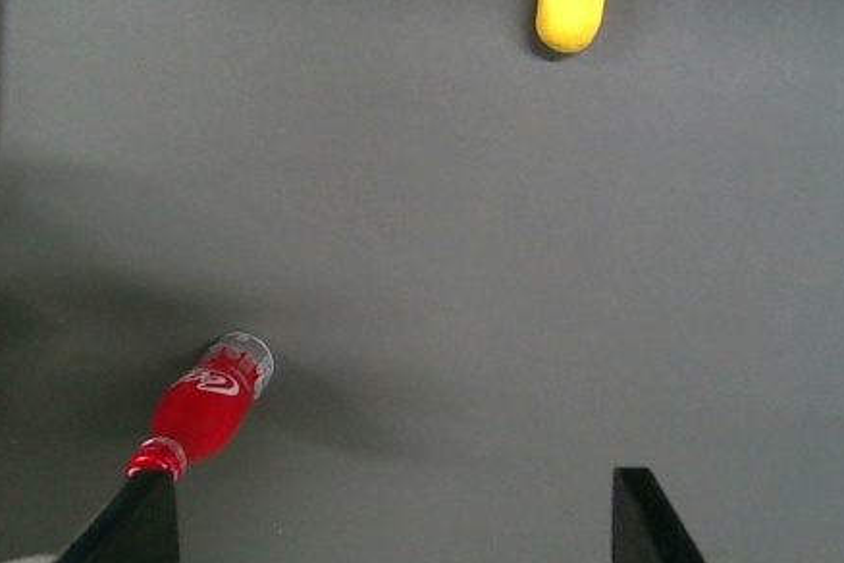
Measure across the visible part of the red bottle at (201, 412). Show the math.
Actual size ≈ 5.1 cm
Edges: (168, 390), (234, 433)
Size in pixels = √((234 − 168)² + (433 − 390)²) = 79 px
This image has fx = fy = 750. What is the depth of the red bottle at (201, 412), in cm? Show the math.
Depth = focal length × actual size / size in pixels = 750 × 5.1 / 79 = 48.4 cm
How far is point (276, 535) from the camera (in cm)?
61.8
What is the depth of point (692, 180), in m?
0.573
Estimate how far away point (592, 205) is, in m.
0.576
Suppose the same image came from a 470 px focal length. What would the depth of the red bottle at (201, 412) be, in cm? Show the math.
Depth = focal length × actual size / size in pixels = 470 × 5.1 / 79 = 30.3 cm
